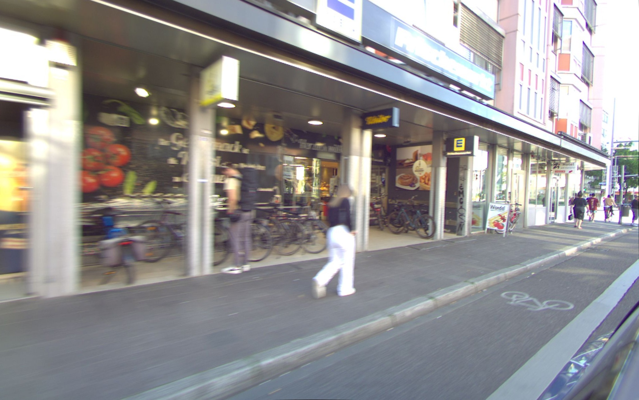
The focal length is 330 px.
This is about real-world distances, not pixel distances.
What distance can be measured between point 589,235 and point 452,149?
689cm

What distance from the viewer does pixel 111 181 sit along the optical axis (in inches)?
267

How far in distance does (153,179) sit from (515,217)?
11854 mm

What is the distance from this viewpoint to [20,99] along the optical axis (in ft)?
11.7

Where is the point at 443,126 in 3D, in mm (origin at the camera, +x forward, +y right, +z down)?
(9098, 3545, -1834)

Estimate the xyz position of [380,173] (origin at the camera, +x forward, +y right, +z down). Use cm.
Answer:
(1311, 260, -88)

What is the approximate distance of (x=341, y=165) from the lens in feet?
23.1

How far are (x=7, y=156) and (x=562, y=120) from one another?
65.2 feet

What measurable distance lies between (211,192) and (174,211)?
1115 millimetres

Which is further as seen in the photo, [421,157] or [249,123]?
[421,157]

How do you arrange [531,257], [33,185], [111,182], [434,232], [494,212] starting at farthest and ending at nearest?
[494,212], [434,232], [531,257], [111,182], [33,185]

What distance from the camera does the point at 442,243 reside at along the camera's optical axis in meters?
8.65

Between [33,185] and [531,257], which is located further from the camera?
[531,257]

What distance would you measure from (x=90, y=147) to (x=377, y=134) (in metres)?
7.26

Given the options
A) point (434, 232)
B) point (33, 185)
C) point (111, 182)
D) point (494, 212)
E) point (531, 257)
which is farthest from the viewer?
point (494, 212)

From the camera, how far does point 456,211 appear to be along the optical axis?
418 inches

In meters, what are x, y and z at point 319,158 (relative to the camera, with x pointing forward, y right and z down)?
(10.39, 0.12, -1.13)

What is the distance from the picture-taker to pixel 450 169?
10.8 meters

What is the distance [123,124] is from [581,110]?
2129cm

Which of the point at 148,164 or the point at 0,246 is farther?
the point at 148,164

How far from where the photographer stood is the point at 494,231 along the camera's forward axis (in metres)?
11.3

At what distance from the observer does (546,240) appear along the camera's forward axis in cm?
1015

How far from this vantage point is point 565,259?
800cm
